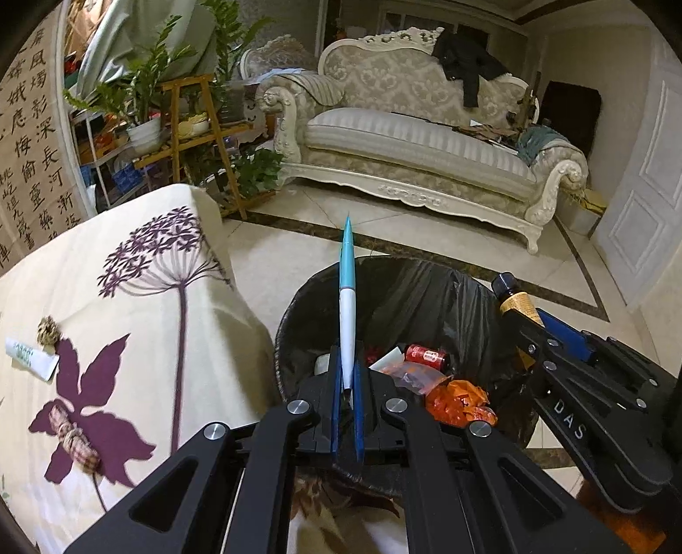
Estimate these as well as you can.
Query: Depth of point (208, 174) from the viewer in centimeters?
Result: 113.8
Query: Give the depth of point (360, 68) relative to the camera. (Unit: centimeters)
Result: 147.8
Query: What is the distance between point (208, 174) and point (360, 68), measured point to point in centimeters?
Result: 128.6
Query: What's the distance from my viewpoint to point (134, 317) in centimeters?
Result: 14.7
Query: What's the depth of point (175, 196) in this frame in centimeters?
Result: 26.6
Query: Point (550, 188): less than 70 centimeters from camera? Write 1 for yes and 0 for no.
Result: 0
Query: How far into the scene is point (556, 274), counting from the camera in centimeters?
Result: 124.2
